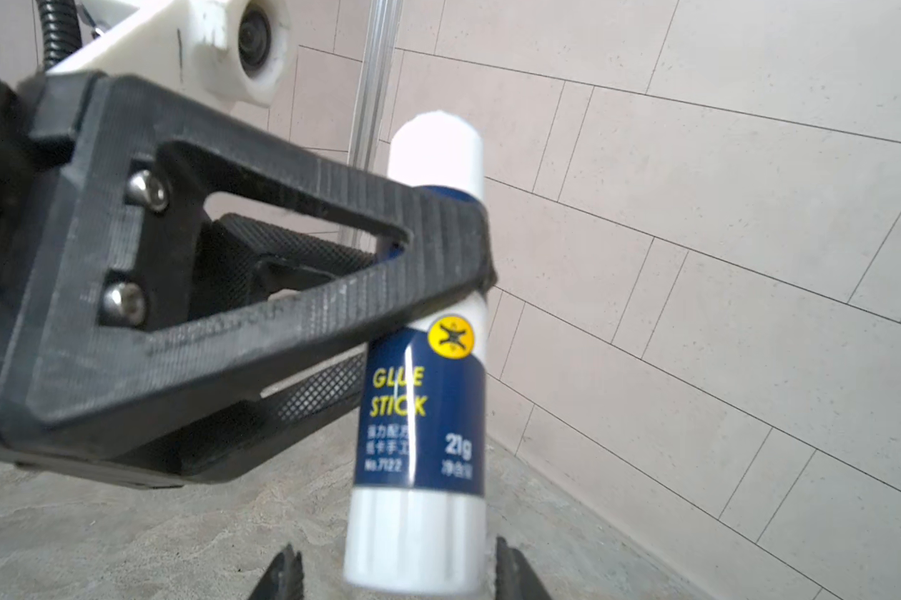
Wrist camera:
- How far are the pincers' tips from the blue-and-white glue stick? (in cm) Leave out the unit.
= 2.3
